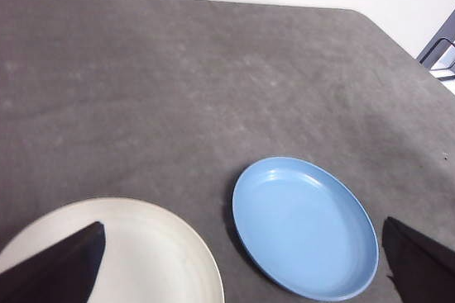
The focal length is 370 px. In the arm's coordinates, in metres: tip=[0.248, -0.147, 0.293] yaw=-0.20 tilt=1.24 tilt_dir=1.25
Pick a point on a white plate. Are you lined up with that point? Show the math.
White plate: pixel (149, 272)
Where the gripper would land if lowered straight down: below the image
Offset right in the image ≈ -0.014 m
Offset up in the image ≈ 0.128 m
Image right, in the arm's axes = (cos(yaw), sin(yaw)) = (cos(-0.20), sin(-0.20)) = (0.980, -0.199)
Image up, in the arm's axes = (-sin(yaw), cos(yaw)) = (0.199, 0.980)
Move = offset right × image right + offset up × image up = -0.014 × (0.980, -0.199) + 0.128 × (0.199, 0.980) = (0.012, 0.128) m
Goal = tip + move = (0.248, -0.147) + (0.012, 0.128) = (0.260, -0.019) m
Length of the move = √(0.012² + 0.128²) = 0.129 m
Lined up (within 0.02 m)? 0.129 ≥ 0.02, so no
